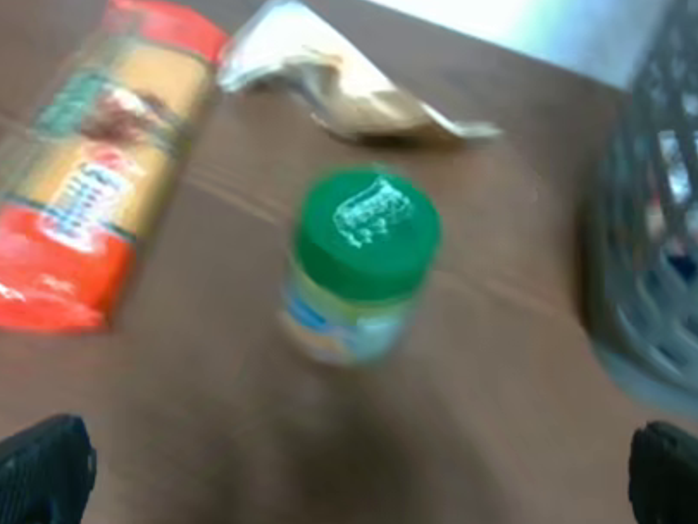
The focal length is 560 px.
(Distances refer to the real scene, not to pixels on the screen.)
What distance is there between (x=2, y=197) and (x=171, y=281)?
0.306ft

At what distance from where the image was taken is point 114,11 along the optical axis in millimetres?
476

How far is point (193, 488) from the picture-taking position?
242 millimetres

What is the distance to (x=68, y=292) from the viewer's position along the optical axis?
262 millimetres

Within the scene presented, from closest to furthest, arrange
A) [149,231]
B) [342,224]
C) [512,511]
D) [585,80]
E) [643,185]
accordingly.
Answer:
[342,224] → [512,511] → [643,185] → [149,231] → [585,80]

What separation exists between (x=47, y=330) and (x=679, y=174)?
1.036 feet

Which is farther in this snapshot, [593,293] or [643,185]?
[593,293]

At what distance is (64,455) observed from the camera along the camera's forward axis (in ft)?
0.295

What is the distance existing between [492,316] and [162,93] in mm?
258

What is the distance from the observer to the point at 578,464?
0.938 feet

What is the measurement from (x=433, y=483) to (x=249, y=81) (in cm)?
33.0

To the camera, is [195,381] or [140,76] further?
[140,76]

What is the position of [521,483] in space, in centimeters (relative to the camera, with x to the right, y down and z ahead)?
(8.4, 10.8, 27.3)

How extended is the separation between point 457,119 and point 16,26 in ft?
1.178

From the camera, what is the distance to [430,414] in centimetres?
28.8

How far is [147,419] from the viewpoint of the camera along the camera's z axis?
257 mm

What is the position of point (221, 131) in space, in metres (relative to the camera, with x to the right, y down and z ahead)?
(-0.091, -0.093, 0.400)

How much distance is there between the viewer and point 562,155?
0.472m

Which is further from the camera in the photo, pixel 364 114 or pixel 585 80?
pixel 585 80

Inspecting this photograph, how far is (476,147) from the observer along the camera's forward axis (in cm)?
45.2

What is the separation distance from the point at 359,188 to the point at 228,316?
10.3 cm

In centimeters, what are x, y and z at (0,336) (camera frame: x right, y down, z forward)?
(-16.5, 3.6, 26.8)

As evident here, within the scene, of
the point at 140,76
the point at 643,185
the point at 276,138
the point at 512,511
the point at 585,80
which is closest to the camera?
the point at 512,511
